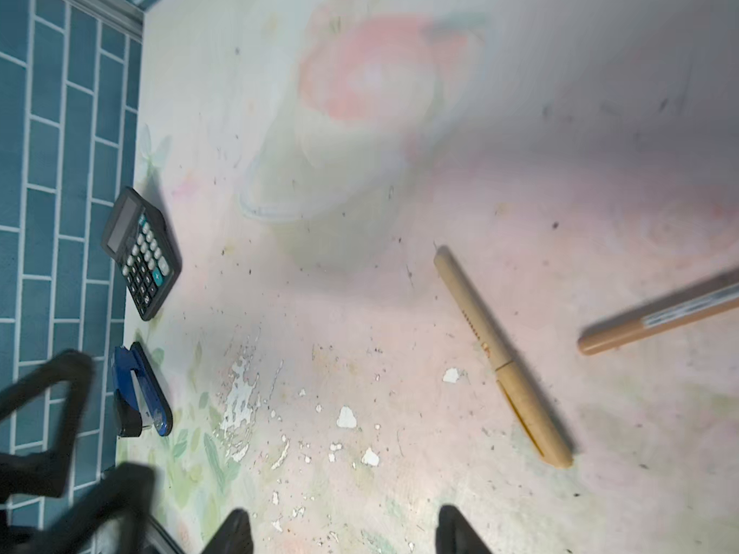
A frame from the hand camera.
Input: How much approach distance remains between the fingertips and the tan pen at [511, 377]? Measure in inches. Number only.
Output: 5
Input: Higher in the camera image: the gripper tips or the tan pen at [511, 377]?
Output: the tan pen at [511, 377]
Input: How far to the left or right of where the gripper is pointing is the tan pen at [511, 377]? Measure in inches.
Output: right by 4
